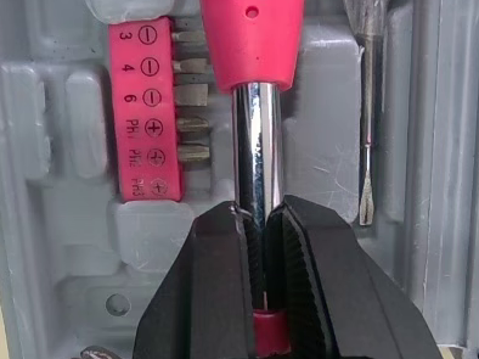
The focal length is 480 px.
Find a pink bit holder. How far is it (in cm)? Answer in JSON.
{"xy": [146, 111], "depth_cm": 12.5}
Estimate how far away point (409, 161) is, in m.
0.126
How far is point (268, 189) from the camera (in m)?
0.097
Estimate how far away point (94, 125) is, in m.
0.128
